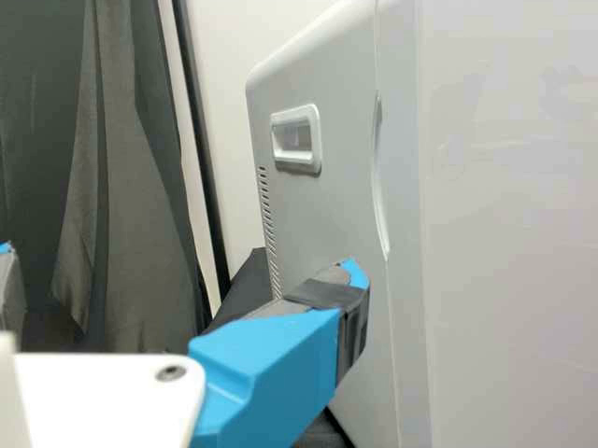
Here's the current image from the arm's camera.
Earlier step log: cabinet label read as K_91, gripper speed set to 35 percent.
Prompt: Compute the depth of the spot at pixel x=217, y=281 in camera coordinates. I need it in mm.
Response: 1387 millimetres

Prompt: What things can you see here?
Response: Gripper parts, a white appliance, dark curtains, a pale wall

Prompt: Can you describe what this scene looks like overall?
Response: A blue and grey gripper finger is close to the side of a large, pale box-shaped appliance with a recessed handle and a column of vent slots. Dark grey curtains hang on the left, with a pale wall behind. A blurry white part with a round fastener sits in the lower left foreground.

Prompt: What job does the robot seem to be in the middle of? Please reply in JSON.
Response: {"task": "possibly opening or closing the door of a white appliance", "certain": false}

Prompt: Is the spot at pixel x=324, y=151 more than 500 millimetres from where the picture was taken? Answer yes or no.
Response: no

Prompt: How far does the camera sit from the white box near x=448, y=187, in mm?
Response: 210 millimetres

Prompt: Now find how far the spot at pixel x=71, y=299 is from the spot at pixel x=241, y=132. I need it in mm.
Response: 723 millimetres

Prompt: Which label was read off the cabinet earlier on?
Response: K_91

